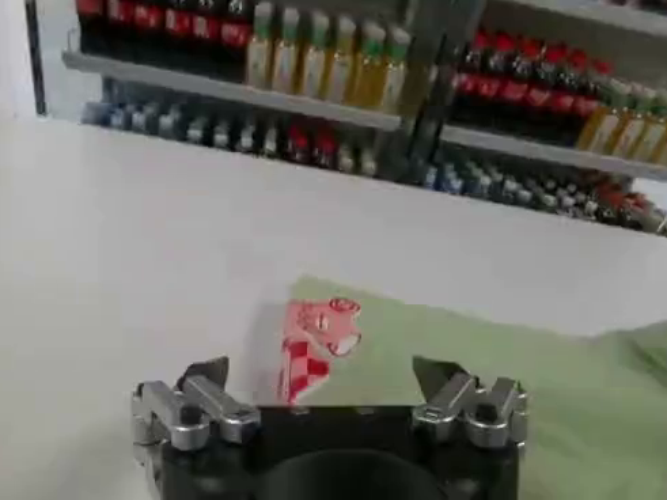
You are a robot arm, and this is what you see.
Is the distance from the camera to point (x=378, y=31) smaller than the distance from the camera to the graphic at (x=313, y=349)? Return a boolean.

False

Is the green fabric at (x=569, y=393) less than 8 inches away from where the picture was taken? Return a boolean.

False

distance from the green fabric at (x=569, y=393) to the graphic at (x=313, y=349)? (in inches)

6.8 inches.

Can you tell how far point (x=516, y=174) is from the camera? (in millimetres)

1551 millimetres.

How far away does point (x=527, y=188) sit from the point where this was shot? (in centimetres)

147.0 centimetres.

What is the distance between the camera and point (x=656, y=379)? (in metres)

0.346 metres.

